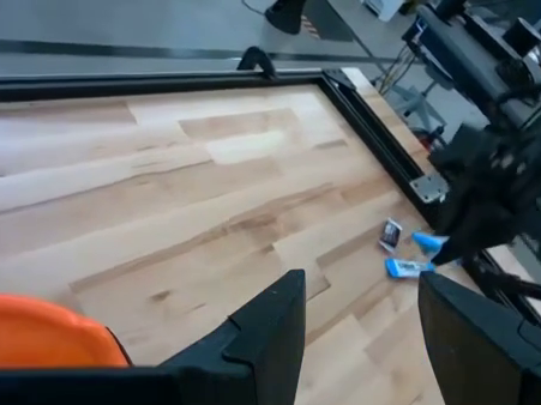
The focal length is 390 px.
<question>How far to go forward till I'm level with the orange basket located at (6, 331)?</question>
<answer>8.6 centimetres from the fingertips.</answer>
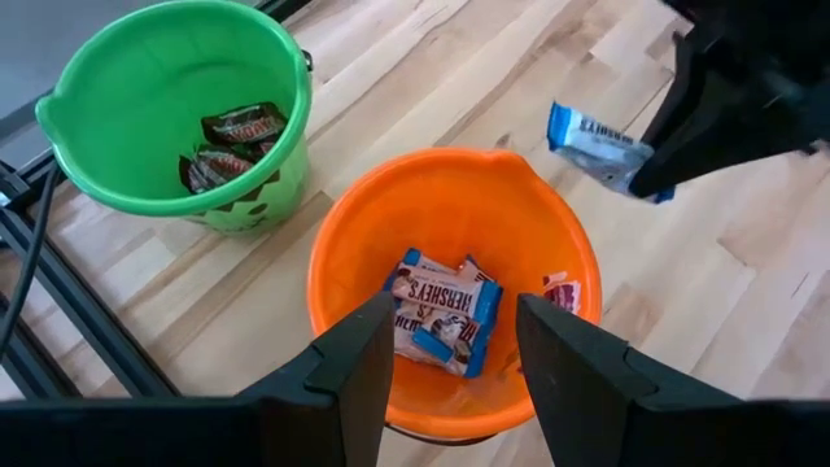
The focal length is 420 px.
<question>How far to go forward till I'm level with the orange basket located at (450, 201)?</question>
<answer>19.6 centimetres from the fingertips.</answer>
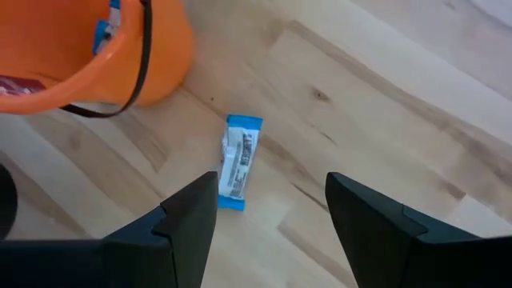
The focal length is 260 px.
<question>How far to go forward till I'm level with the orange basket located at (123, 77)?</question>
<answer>6.3 centimetres from the fingertips.</answer>
